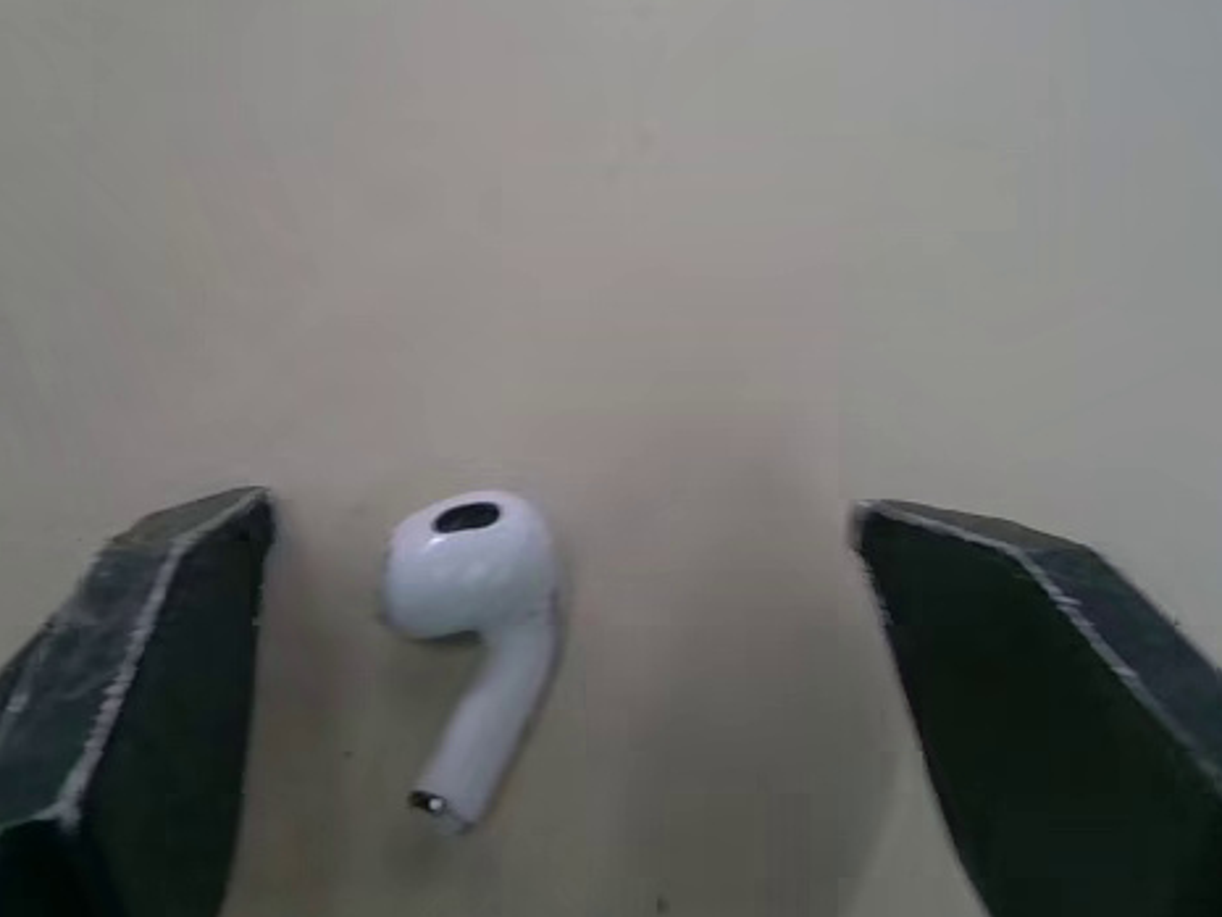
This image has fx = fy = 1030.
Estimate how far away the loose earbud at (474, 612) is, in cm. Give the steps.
Physical size ≈ 3.5 cm
Edges: (474, 492), (474, 823)
Apparent size = 823 − 492 = 331 px
Depth = focal length × physical size / apparent size = 1030 × 3.5 / 331 = 10.9 cm
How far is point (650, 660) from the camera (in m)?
0.116
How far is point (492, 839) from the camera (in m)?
0.106
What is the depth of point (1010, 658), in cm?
7.6
